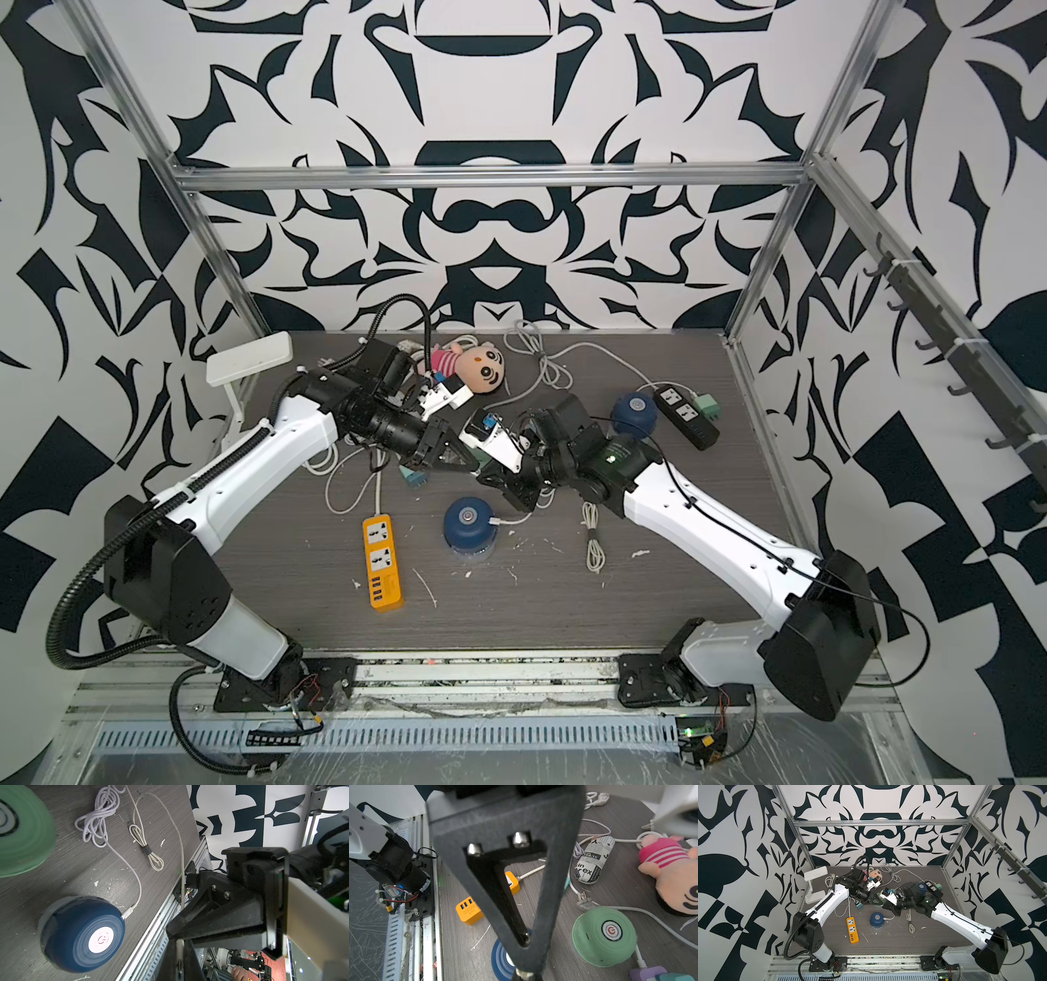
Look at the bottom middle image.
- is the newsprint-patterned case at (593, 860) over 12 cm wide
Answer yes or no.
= no
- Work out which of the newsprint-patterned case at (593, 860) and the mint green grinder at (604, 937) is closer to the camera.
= mint green grinder
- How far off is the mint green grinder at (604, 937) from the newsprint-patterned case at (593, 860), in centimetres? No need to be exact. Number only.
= 20
